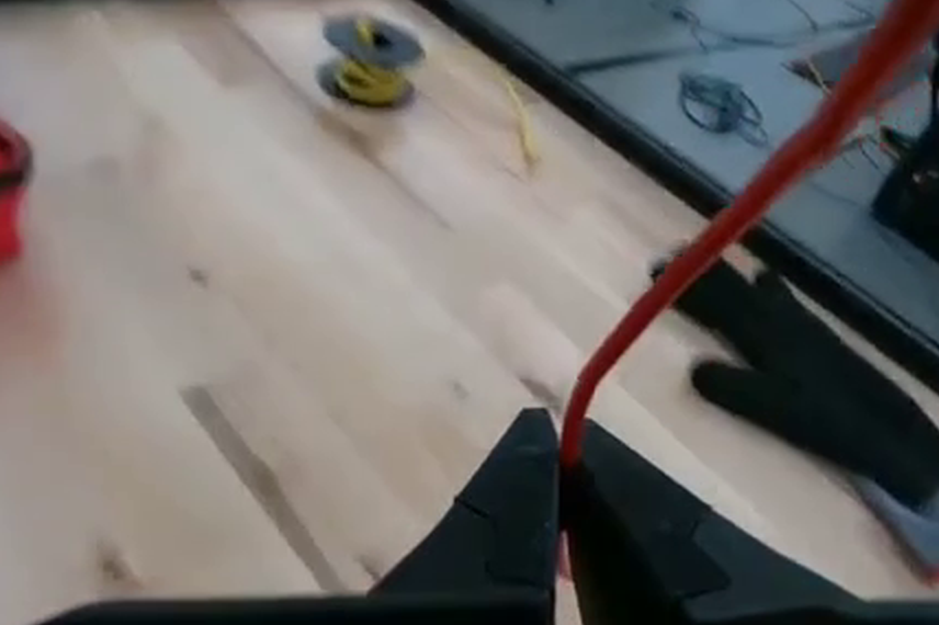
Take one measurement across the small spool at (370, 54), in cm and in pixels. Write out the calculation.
Physical size ≈ 6.1 cm
Edge pixels: (358, 106), (378, 21)
Size in pixels = √((378 - 358)² + (106 - 21)²) = 87 px
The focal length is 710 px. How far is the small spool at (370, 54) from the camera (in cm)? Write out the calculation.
Depth = focal length × physical size / size in pixels = 710 × 6.1 / 87 = 49.8 cm
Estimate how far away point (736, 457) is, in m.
0.344
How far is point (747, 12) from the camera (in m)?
3.548
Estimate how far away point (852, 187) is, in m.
2.439
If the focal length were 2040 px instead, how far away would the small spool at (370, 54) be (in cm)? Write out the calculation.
Depth = focal length × physical size / size in pixels = 2040 × 6.1 / 87 = 143.0 cm
